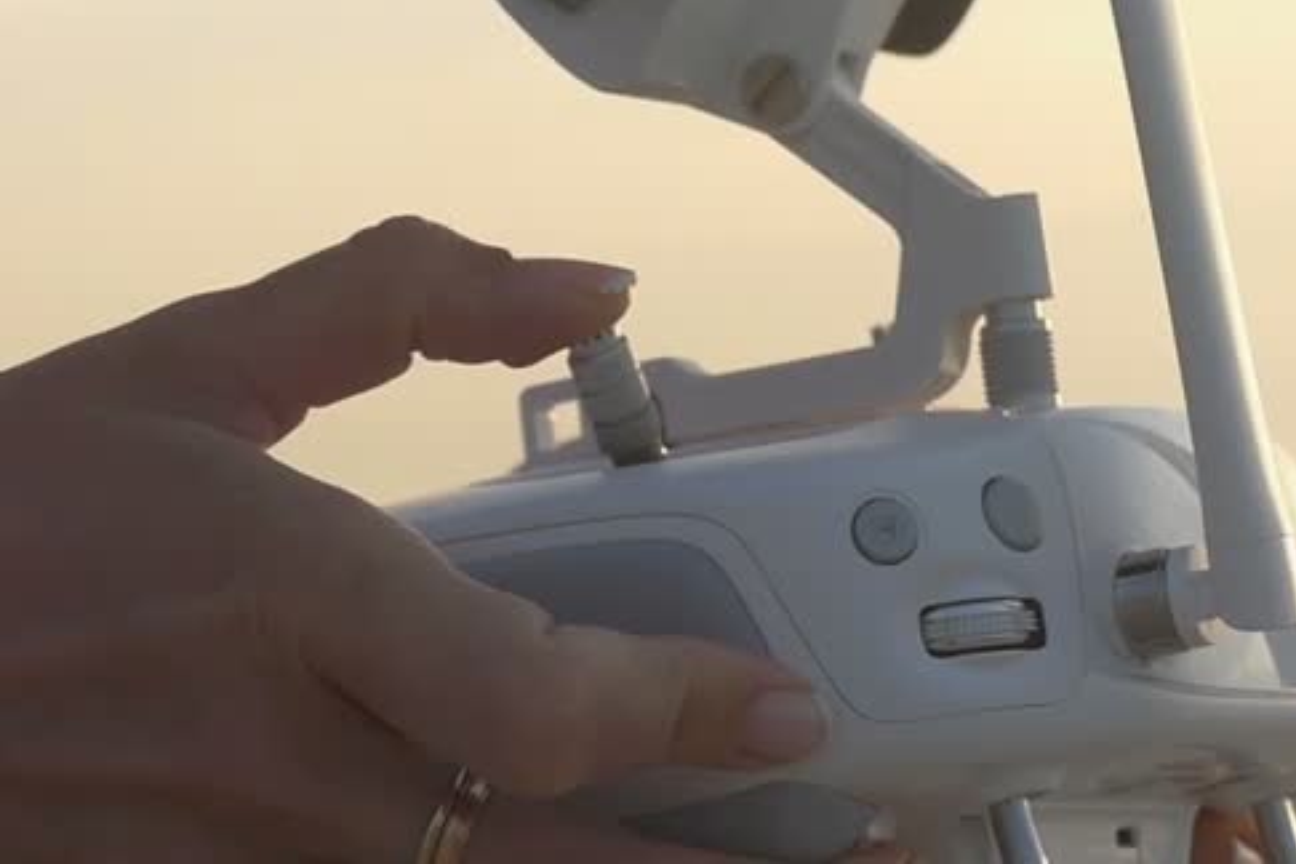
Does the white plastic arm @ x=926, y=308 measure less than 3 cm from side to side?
Nope.
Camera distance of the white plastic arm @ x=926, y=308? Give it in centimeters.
61 cm.
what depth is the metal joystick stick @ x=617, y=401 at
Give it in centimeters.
57 cm.
